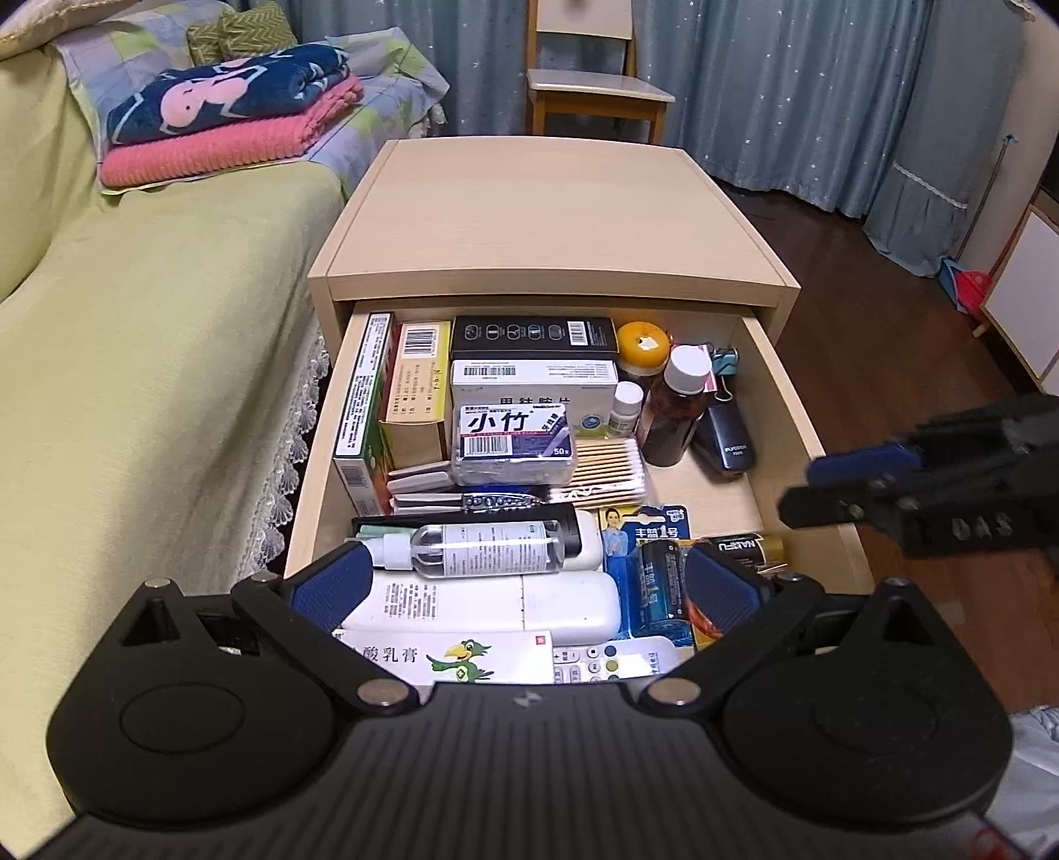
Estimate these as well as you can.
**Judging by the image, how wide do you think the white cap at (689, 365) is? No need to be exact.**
30 mm

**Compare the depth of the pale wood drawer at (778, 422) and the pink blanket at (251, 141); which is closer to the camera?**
the pale wood drawer

